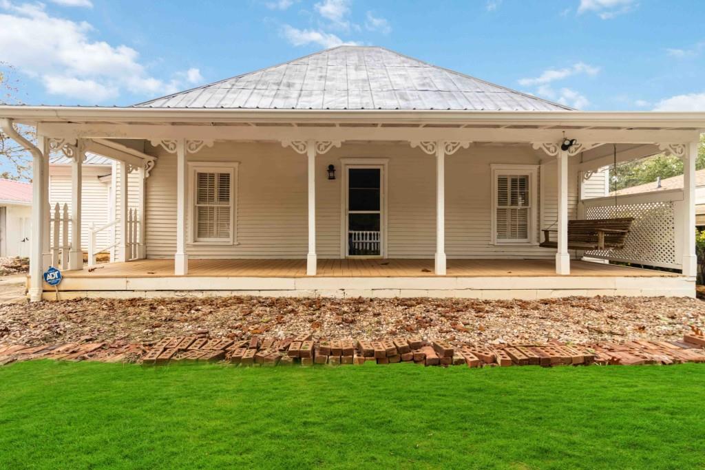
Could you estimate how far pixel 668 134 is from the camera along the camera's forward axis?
6.19 m

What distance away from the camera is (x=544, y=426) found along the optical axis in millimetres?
2246

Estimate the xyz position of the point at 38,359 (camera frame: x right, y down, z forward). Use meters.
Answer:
(-2.81, 1.12, 3.44)

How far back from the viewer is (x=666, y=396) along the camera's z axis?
2.62 m

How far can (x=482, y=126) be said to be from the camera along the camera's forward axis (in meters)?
6.16

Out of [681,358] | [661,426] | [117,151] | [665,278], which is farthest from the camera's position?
[117,151]

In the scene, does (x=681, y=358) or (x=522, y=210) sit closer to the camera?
(x=681, y=358)

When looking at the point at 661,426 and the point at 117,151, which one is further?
the point at 117,151

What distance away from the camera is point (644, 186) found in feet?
61.2

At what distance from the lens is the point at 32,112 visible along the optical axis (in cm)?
555

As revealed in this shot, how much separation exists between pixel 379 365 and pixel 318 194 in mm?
5844

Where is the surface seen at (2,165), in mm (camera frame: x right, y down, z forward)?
(-15449, -3069, 16922)

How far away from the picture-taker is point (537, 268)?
7.05 m

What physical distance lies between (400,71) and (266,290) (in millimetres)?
5469

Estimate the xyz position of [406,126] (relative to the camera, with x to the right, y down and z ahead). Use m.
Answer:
(0.87, -1.74, 6.18)

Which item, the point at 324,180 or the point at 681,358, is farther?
the point at 324,180

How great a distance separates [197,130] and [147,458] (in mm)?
5241

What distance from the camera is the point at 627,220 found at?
6.79m

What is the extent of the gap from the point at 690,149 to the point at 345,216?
620 centimetres

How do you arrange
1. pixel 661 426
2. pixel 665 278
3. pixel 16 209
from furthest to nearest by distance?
pixel 16 209 → pixel 665 278 → pixel 661 426

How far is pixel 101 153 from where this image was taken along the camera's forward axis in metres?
7.14

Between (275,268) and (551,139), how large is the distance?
17.3 ft

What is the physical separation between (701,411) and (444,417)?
1660 millimetres
